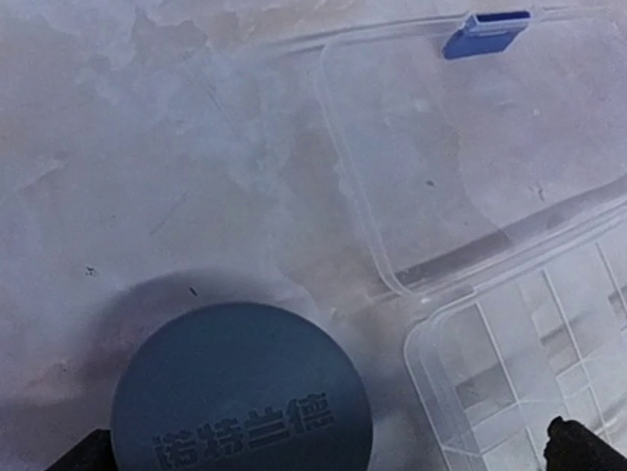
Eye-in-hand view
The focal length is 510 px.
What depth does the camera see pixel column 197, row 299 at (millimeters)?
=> 116 millimeters.
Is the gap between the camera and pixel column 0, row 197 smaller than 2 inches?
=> No.
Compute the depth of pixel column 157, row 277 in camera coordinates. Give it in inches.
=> 4.5 inches.
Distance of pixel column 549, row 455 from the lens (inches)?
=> 3.7 inches.
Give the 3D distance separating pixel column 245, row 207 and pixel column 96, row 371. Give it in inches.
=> 2.1 inches.
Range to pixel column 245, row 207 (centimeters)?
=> 12.4 centimeters.
